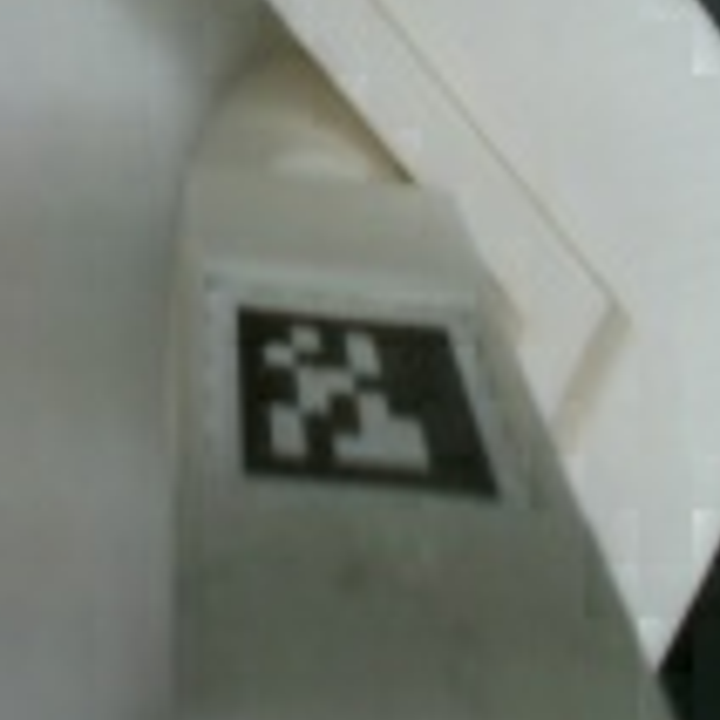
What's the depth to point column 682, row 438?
around 5.4in

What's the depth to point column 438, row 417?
around 3.5in

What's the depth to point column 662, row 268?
around 5.2in

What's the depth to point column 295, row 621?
around 2.7in

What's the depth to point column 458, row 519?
around 3.1in

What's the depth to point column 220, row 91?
around 5.8in

